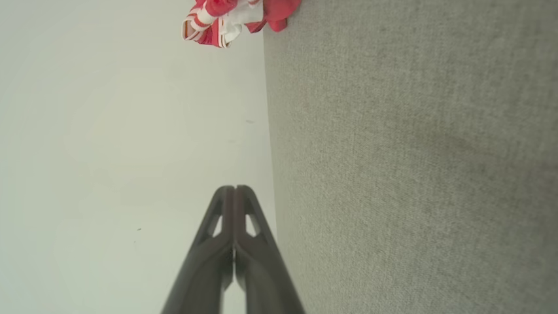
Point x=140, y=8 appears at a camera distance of 18.1 inches.
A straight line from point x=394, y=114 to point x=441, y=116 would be 1.0 inches long.
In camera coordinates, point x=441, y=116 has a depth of 4.8 inches.
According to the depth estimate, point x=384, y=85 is 5.8 inches from the camera.
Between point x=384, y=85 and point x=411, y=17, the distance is 1.1 inches.
